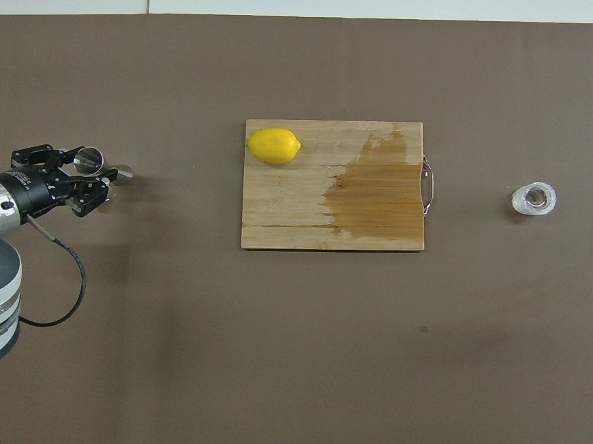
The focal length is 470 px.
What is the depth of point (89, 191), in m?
0.728
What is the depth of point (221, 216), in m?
0.877
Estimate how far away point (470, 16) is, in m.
0.937
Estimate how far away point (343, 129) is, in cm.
88.4
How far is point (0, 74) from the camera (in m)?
0.910
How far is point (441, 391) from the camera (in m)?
0.836
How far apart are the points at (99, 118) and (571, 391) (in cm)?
101.3
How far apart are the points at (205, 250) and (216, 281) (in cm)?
6.1
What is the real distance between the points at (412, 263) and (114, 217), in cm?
55.7
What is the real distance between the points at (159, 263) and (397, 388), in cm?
48.7
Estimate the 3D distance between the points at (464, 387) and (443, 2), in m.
0.744
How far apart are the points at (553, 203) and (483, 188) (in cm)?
12.5
